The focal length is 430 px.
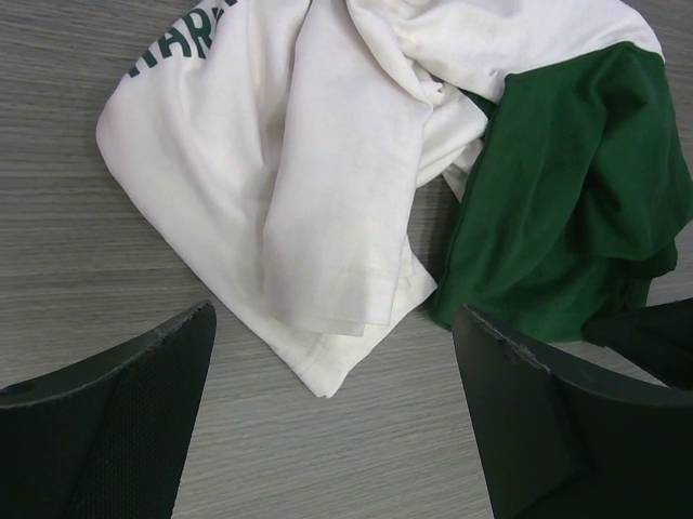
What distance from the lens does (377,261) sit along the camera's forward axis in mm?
215

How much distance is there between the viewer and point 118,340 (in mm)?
205

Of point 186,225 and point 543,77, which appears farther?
point 543,77

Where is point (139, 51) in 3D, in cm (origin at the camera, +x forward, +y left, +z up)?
(20.9, 10.3, 10.5)

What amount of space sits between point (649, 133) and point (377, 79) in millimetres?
197

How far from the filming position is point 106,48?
20.3 cm

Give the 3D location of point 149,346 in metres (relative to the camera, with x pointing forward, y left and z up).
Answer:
(0.102, 0.048, -0.020)

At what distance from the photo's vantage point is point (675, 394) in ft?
0.235

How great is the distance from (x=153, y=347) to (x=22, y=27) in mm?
184

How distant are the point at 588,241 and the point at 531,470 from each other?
0.805ft

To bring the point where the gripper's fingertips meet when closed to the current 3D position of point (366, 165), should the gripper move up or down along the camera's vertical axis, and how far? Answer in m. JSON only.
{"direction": "up", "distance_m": 0.067}

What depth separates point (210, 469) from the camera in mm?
222

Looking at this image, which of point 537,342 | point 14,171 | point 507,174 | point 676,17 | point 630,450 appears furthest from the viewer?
point 676,17

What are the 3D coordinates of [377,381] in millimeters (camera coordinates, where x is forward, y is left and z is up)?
(261, -18, -73)

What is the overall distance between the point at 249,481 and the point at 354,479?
2.51 inches

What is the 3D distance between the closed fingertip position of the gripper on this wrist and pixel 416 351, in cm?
13.7

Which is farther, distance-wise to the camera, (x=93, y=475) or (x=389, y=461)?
(x=389, y=461)

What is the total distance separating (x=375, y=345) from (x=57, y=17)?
0.231m

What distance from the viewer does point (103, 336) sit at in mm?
203

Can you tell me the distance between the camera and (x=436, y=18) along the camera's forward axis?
0.243m

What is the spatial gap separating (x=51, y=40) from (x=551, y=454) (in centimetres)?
25.2

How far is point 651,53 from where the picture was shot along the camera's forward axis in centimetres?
28.5

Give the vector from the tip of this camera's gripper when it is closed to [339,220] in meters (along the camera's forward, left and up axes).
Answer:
(0.059, 0.001, 0.039)

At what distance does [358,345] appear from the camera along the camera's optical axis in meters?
0.249

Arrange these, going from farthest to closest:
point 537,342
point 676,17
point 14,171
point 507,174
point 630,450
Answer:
point 676,17
point 507,174
point 14,171
point 537,342
point 630,450

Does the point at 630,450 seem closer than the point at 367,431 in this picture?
Yes

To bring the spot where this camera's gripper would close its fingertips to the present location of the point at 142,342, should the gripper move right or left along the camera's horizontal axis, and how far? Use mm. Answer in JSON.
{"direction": "left", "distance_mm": 48}
